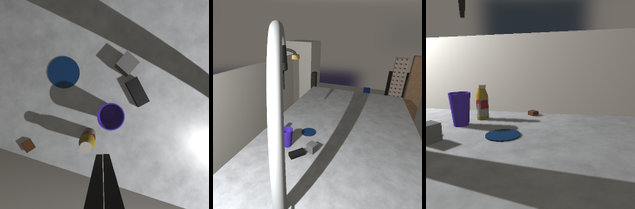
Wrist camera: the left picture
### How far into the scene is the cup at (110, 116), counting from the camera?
approximately 20.0 inches

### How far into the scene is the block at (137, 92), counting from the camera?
approximately 19.2 inches

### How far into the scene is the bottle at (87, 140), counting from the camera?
approximately 15.5 inches

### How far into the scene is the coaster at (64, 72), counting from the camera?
approximately 19.5 inches

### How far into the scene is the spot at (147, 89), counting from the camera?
approximately 20.1 inches

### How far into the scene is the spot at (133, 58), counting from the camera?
approximately 17.9 inches

